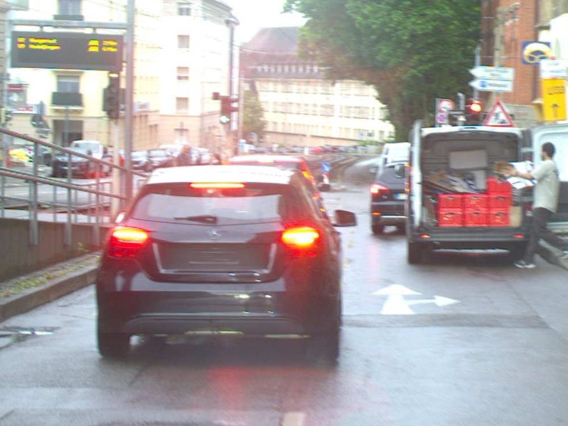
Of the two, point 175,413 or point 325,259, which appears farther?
point 325,259

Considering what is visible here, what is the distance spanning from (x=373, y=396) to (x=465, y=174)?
1591 centimetres

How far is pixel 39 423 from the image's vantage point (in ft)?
37.4

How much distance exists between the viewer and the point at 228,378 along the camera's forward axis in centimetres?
1353

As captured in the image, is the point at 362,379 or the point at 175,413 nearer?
the point at 175,413

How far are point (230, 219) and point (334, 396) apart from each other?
5.11ft

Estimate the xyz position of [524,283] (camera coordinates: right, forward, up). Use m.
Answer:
(2.90, 23.41, -0.84)

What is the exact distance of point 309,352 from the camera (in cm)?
1369

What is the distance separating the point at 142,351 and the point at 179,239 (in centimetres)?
127

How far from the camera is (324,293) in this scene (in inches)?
530

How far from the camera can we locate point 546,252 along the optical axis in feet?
87.7

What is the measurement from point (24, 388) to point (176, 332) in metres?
1.12

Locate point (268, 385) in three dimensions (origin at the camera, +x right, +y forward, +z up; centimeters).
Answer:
(-10, 1342, -118)

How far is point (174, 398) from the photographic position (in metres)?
12.7

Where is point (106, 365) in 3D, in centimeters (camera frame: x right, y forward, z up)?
(-124, 1381, -107)

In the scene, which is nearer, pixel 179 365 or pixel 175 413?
pixel 175 413

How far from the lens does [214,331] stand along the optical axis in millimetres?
13399

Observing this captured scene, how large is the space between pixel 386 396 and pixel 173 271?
5.73 ft

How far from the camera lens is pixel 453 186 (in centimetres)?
2838

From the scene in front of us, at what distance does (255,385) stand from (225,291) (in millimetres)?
678

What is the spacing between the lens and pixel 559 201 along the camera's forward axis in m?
26.5
